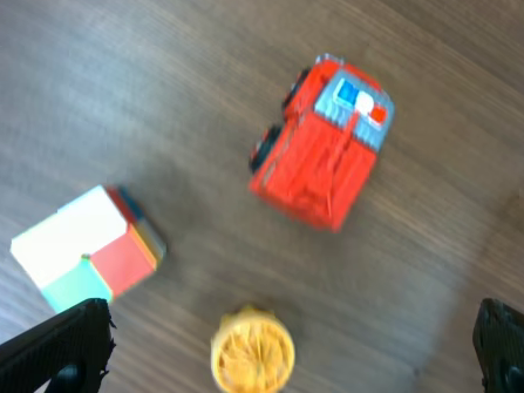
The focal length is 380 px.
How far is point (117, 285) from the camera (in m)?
0.186
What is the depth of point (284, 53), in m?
0.256
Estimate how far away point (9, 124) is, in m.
0.221
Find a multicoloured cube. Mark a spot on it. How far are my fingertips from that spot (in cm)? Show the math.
Where the fingertips would meet: pixel (291, 317), depth: about 9.5 cm
Multicoloured cube: pixel (92, 250), depth: about 18.3 cm
Forward = object depth - fingertip depth = 18.3 - 9.5 = 8.8 cm
Right of the fingertips: about -9.7 cm
Down from the fingertips: about -0.1 cm
Straight-line distance = sqrt(forward^2 + right^2 + down^2) = sqrt(8.8^2 + (-9.7)^2 + (-0.1)^2) = 13.1 cm
